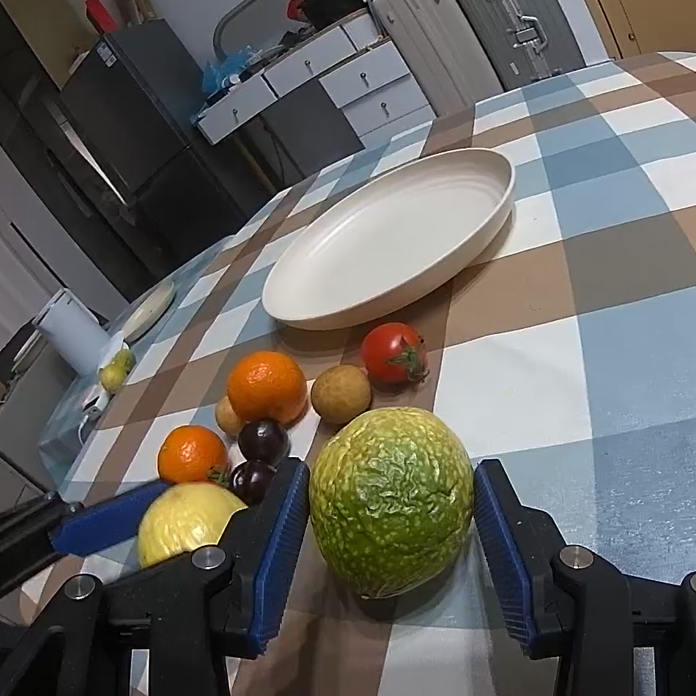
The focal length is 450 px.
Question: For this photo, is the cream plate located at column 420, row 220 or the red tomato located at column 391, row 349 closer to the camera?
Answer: The red tomato

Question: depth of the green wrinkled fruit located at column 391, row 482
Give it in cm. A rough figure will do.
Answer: 10 cm

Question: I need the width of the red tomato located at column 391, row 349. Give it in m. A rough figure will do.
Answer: 0.03 m

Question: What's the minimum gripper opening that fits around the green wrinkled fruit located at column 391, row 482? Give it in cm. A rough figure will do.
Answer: 4 cm

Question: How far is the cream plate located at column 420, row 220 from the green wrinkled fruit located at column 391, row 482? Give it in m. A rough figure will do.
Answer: 0.26 m

